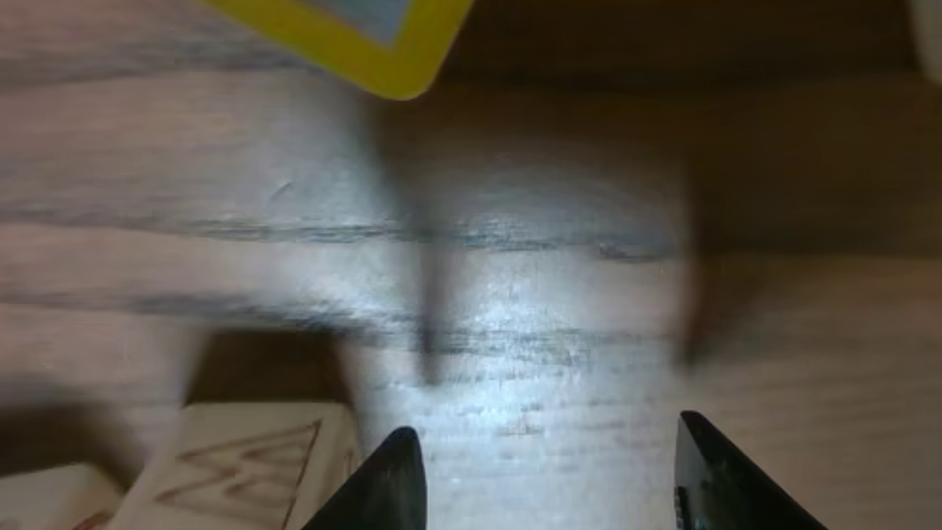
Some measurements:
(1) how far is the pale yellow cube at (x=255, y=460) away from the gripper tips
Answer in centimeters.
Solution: 4.3 centimeters
